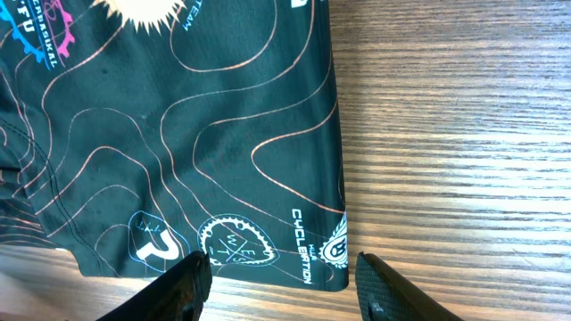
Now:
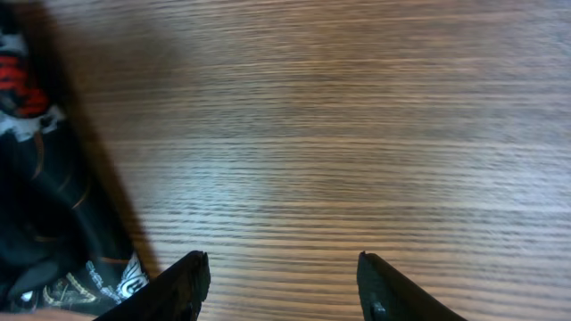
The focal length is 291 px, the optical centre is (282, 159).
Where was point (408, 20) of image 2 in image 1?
out of view
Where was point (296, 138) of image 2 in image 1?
[480, 43]
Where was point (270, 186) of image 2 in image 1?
[422, 112]
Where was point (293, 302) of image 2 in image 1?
[406, 263]
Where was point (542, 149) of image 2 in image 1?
out of view
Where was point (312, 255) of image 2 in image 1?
[450, 205]
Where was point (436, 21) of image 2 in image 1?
out of view
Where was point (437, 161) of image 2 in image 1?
out of view
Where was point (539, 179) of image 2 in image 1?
out of view
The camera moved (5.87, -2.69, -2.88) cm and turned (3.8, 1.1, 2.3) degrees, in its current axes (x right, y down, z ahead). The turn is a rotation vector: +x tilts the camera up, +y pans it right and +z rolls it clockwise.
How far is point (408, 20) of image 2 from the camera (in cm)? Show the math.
In image 1: out of view, so can't triangulate
Depth ≈ 10.4 cm
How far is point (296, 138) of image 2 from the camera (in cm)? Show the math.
In image 1: (480, 43)
Lens distortion: small
With the camera's turn undone = (480, 43) rotated by (-3.8, -1.1, -2.3) degrees = (463, 59)
Parallax in x = 463 - 296 = 167 px
Pixels from centre = 463 - 282 = 181 px
Depth = (focal length * move right - pixels from centre * move ahead) / parallax = (291 * 5.87 - 181 * (-2.88)) / 167 = (1708.17 - (-521.28)) / 167 = 2229.45 / 167 = 13.3 cm
